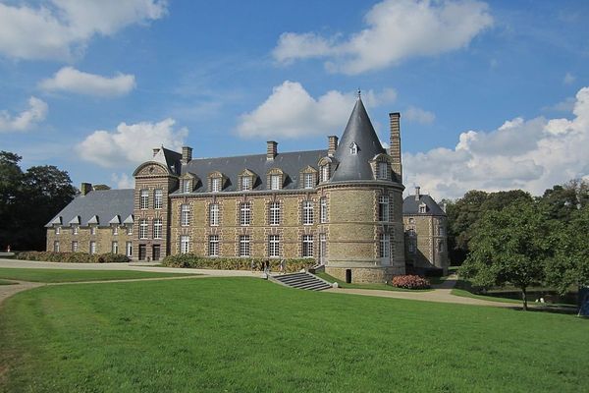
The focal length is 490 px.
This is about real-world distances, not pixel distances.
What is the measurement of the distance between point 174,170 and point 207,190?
432 cm

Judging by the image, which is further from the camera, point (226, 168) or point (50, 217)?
point (50, 217)

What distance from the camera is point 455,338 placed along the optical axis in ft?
39.3

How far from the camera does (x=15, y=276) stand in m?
23.9

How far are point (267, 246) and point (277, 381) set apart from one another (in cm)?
3119

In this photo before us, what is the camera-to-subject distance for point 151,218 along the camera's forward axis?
142 ft

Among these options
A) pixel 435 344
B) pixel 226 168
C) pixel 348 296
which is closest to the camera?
pixel 435 344

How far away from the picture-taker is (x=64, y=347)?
9.04 m

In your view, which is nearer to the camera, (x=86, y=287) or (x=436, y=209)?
(x=86, y=287)

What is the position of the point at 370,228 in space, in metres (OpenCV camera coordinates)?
(5.01, 2.10, 32.31)

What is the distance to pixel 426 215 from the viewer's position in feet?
187

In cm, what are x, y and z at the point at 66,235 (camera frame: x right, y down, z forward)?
(-2405, 409, 5166)

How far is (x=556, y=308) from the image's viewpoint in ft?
87.7

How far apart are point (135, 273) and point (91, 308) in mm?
15690

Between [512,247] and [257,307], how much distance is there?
14.4m

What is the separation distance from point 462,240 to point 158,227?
4009 centimetres

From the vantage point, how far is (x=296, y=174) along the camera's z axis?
3934 centimetres

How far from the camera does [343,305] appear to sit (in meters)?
18.1

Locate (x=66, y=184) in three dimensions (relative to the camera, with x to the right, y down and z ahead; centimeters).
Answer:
(-3186, -171, 6844)

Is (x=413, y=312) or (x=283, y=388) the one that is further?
(x=413, y=312)

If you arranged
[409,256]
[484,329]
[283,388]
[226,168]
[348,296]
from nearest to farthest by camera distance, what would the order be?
[283,388] < [484,329] < [348,296] < [226,168] < [409,256]

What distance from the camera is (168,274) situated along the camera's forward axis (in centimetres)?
2909

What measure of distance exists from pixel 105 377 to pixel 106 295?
9729 millimetres
